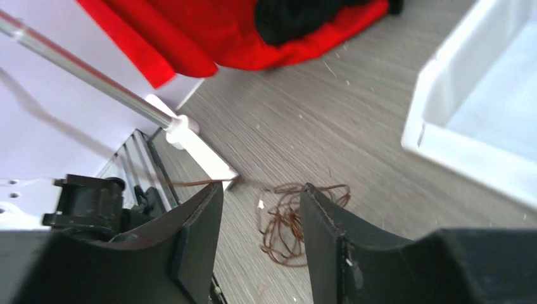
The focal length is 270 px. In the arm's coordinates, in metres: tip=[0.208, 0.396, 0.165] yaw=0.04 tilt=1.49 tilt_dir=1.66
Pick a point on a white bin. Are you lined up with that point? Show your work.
White bin: at (470, 128)
Where the gripper would land if it went straight down: (349, 252)
Offset right in the image: about 0.131 m
Offset up in the image: about 0.088 m
Image right, in the arm's axes = (cos(yaw), sin(yaw)) = (cos(0.04), sin(0.04)) = (0.999, 0.040)
Image up, in the arm's axes = (-sin(yaw), cos(yaw)) = (-0.040, 0.999)
Move = offset right * image right + offset up * image up = 0.131 * (0.999, 0.040) + 0.088 * (-0.040, 0.999) = (0.127, 0.093) m
New position = tip + move = (0.208, 0.396) + (0.127, 0.093) = (0.335, 0.489) m
Distance to move = sqrt(0.127^2 + 0.093^2) = 0.157 m
Lined up (within 0.02 m)? 0.157 >= 0.02, so no
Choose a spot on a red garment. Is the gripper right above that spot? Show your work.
Red garment: at (183, 36)
Where the gripper would land if it went straight down: (349, 252)
Offset right in the image: about -0.096 m
Offset up in the image: about 0.215 m
Image right, in the arm's axes = (cos(yaw), sin(yaw)) = (cos(0.04), sin(0.04)) = (0.999, 0.040)
Image up, in the arm's axes = (-sin(yaw), cos(yaw)) = (-0.040, 0.999)
Move = offset right * image right + offset up * image up = -0.096 * (0.999, 0.040) + 0.215 * (-0.040, 0.999) = (-0.105, 0.211) m
New position = tip + move = (0.208, 0.396) + (-0.105, 0.211) = (0.103, 0.607) m
Distance to move = sqrt((-0.105)^2 + 0.211^2) = 0.236 m
Lined up (within 0.02 m)? 0.236 >= 0.02, so no
